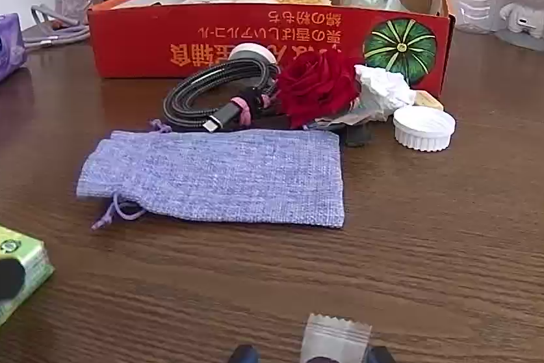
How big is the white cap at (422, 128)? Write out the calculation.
Real span ≈ 4.0 cm
Edge pixels: (393, 124), (453, 133)
Apparent span = √((453 − 393)² + (133 − 124)²) = 61 px
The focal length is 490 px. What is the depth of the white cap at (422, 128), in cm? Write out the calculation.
Distance from the camera = focal length × real span ÷ apparent span = 490 × 4.0 ÷ 61 = 32.1 cm
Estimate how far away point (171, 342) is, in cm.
18.1
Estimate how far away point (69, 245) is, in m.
0.225
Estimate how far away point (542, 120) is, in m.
0.361
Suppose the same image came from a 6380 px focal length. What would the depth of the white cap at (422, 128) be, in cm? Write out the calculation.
Distance from the camera = focal length × real span ÷ apparent span = 6380 × 4.0 ÷ 61 = 418.4 cm
